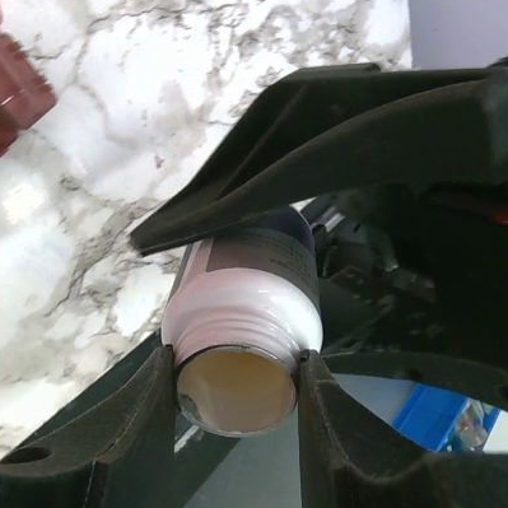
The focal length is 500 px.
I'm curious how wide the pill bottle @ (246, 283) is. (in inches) Roughly 1.8 inches
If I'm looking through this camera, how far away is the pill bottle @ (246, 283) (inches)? Roughly 5.6 inches
